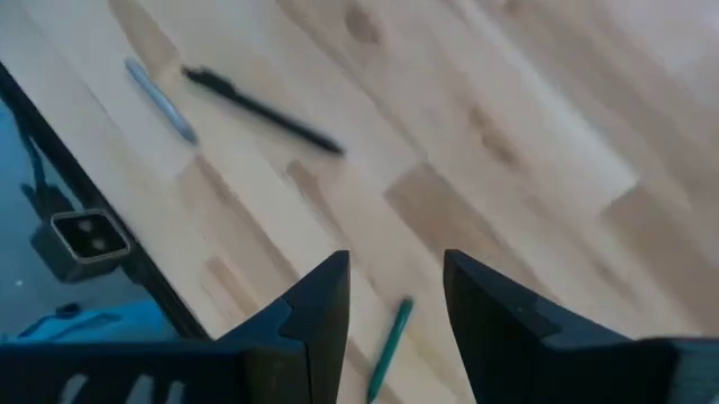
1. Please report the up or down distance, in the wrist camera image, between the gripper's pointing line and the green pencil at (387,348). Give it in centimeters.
Down: 13.6 centimeters.
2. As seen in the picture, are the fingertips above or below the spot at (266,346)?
Above.
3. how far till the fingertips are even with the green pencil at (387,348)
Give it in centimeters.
11.5 centimeters.
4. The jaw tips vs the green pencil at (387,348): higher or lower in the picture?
Higher.
